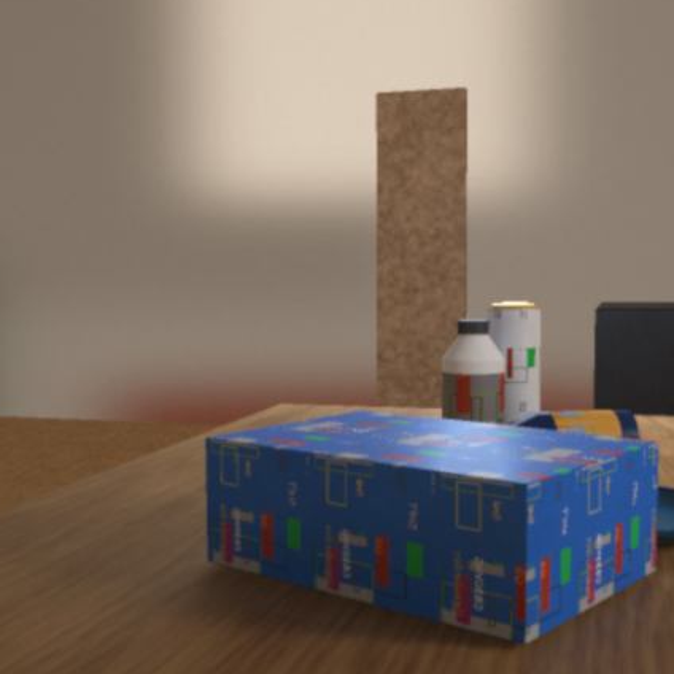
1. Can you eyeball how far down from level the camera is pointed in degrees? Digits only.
4
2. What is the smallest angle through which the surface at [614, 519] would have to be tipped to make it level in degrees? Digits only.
90
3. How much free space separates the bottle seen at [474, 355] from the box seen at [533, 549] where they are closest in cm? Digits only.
27.5
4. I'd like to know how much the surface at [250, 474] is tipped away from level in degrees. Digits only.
90
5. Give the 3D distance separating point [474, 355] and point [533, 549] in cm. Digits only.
49.9
